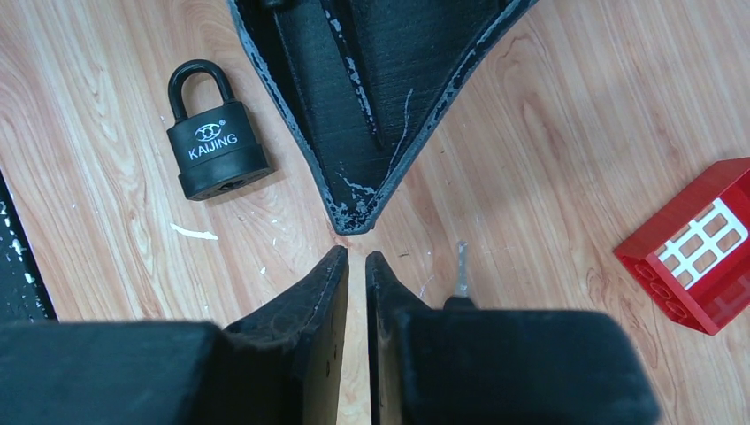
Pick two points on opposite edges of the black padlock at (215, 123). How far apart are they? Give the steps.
True span: about 5.1 cm
Endpoints: (170, 142), (246, 111)
Apparent span = sqrt((246 - 170)^2 + (142 - 111)^2) = 82 px
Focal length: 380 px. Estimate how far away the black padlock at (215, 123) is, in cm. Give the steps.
Depth = focal length * true span / apparent span = 380 * 5.1 / 82 = 23.6 cm
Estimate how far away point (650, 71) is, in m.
0.26
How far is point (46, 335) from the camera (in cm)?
3.4
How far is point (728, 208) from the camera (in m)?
0.26
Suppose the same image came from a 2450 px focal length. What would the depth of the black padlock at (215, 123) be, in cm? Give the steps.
Depth = focal length * true span / apparent span = 2450 * 5.1 / 82 = 152.4 cm
